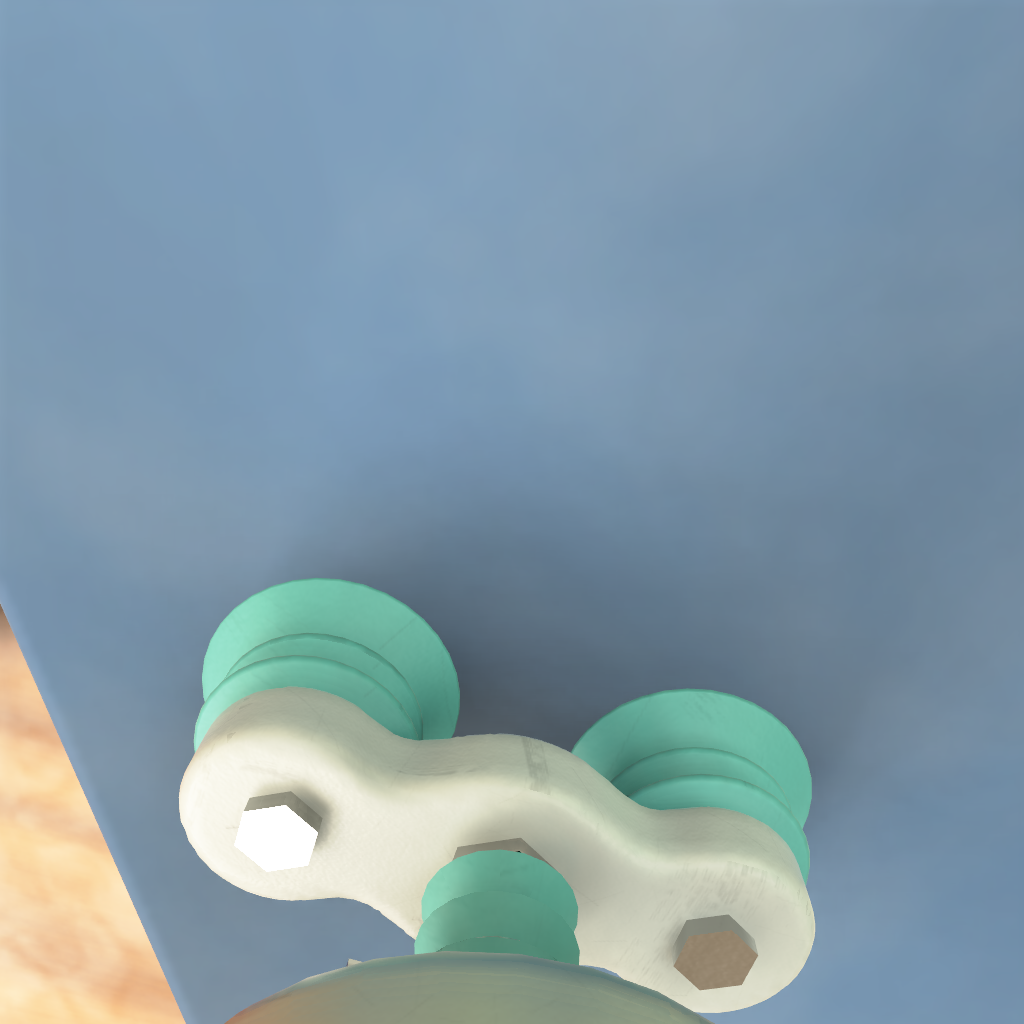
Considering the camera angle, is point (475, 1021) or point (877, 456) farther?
point (877, 456)

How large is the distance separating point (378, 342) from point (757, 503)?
0.154 ft

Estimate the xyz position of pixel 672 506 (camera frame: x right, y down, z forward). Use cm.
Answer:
(1.9, -0.1, 11.4)

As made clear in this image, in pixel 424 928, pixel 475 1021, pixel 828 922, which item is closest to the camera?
pixel 475 1021

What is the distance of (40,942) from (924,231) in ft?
1.241

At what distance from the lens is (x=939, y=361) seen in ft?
0.350

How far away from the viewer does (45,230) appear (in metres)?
0.105

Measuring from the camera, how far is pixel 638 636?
0.396 feet

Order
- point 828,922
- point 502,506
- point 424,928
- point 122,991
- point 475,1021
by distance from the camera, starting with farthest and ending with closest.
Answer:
point 122,991 > point 828,922 > point 502,506 > point 424,928 > point 475,1021

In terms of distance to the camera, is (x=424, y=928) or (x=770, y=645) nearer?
(x=424, y=928)

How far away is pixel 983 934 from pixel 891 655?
48 mm

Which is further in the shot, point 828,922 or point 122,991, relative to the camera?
point 122,991

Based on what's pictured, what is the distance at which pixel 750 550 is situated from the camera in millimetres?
116

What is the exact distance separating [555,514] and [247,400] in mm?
37

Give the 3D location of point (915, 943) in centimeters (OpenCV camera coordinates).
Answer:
(5.6, 6.0, 13.7)

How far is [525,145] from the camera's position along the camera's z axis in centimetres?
10.0

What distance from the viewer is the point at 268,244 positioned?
0.343 ft

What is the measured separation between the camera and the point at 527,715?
0.411 feet

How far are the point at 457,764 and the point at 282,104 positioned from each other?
0.229 feet

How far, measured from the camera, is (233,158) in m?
0.101

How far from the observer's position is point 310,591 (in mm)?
119

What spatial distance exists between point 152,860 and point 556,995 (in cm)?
9.4

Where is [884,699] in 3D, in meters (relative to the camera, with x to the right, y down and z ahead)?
(0.047, 0.023, 0.123)
